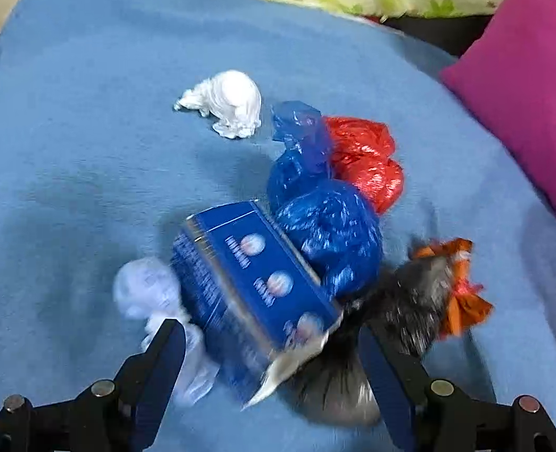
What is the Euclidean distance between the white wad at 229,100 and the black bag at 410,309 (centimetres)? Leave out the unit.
18.6
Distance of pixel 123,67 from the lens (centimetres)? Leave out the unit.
28.1
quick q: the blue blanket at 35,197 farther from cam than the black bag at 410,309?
yes
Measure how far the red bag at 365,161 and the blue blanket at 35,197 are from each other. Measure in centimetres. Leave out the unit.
24.1
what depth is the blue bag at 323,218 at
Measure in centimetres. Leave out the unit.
16.0
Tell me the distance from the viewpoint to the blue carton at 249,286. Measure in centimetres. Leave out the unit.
14.0
